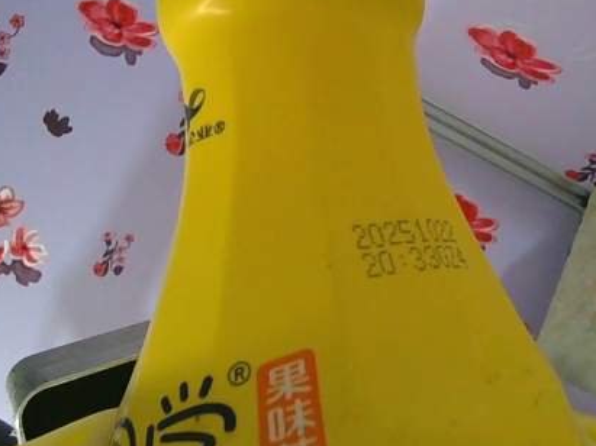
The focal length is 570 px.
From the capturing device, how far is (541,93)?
683mm

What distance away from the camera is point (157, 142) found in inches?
31.70

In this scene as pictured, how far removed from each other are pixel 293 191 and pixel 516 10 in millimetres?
604

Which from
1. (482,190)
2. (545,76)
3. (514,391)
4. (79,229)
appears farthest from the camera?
(482,190)

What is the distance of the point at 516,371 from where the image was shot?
0.198 ft

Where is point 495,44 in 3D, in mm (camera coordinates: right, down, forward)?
(230, -209, 643)

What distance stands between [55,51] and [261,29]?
32.81 inches

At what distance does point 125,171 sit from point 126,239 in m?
0.095

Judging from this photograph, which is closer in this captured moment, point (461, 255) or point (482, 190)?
point (461, 255)

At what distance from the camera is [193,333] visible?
0.063 m

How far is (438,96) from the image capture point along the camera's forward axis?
806 millimetres

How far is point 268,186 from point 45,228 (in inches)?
30.75

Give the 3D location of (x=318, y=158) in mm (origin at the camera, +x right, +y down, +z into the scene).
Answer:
(2, -7, 66)

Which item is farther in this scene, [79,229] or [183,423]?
[79,229]

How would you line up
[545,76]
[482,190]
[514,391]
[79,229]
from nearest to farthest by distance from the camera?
[514,391]
[545,76]
[79,229]
[482,190]

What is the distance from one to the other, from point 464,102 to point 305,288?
788 millimetres

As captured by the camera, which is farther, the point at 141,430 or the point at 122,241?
the point at 122,241

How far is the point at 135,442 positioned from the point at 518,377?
1.70 inches

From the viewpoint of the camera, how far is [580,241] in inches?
30.11

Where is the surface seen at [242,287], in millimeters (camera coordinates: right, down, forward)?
(-6, 7, 62)

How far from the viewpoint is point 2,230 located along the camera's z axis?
76.4cm

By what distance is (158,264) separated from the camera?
30.88 inches

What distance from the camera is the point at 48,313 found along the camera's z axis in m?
0.758
